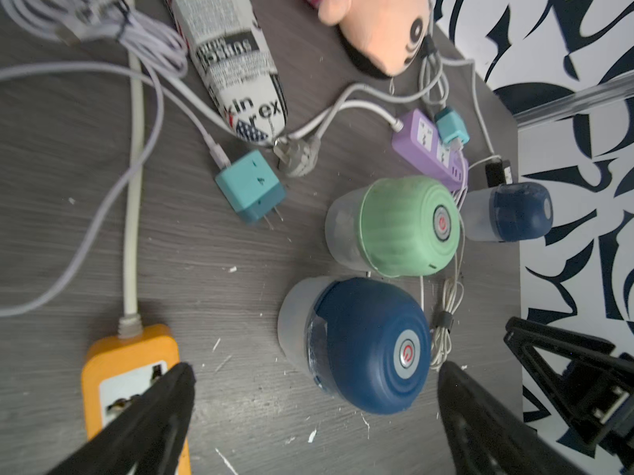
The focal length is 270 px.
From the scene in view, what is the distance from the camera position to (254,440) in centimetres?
23.2

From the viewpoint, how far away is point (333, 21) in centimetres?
25.4

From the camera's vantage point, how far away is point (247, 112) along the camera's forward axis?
0.665ft

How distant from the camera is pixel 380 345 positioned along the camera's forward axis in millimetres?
170

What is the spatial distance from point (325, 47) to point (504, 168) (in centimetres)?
44.5

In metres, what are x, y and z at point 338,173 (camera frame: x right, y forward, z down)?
(0.025, 0.306, -0.070)

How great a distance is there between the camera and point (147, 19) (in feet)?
0.554

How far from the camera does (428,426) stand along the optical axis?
385 mm

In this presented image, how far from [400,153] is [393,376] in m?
0.289

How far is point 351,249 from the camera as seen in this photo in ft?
0.836

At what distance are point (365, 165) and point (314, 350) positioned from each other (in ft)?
0.733

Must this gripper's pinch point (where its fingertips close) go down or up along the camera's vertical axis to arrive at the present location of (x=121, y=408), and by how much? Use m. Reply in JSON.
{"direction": "down", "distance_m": 0.046}

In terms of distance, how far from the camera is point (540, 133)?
0.724 metres

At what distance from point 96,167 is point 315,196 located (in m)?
0.184

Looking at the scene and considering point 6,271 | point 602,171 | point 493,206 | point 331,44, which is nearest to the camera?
point 6,271

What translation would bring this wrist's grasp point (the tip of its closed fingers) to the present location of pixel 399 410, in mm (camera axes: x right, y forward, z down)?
(56, 83, 59)

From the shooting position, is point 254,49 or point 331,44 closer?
point 254,49

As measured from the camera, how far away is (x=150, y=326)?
184 millimetres

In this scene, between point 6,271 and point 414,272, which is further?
point 414,272

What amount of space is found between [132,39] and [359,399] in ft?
0.857

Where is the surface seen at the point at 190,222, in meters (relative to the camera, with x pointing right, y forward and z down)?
(-0.100, 0.207, -0.012)

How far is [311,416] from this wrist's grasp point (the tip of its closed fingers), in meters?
0.208

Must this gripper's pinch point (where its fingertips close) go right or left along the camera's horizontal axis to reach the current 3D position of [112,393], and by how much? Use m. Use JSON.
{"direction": "left", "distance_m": 0.112}

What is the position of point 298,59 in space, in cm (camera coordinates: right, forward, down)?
(-2.0, 27.9, -17.9)

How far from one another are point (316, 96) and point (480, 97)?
0.467m

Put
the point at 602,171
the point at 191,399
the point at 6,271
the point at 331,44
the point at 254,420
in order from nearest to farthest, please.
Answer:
the point at 191,399 → the point at 6,271 → the point at 254,420 → the point at 331,44 → the point at 602,171

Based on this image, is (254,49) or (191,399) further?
(254,49)
